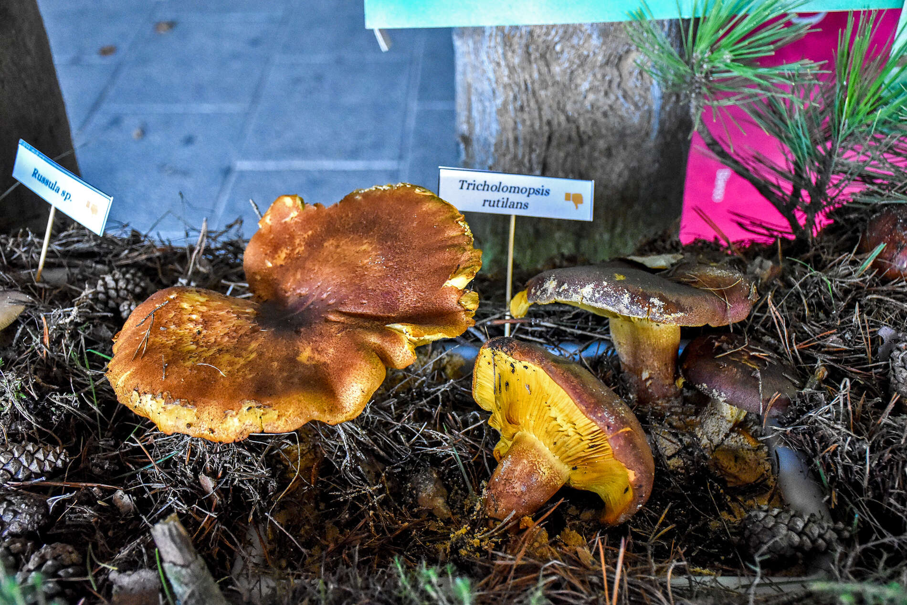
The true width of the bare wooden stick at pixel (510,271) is 3 mm.
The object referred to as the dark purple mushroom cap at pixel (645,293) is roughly 98 mm long.
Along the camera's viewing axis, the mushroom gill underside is 333 mm out.
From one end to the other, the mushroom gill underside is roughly 89 mm.
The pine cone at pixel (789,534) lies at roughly 318 mm from the camera.
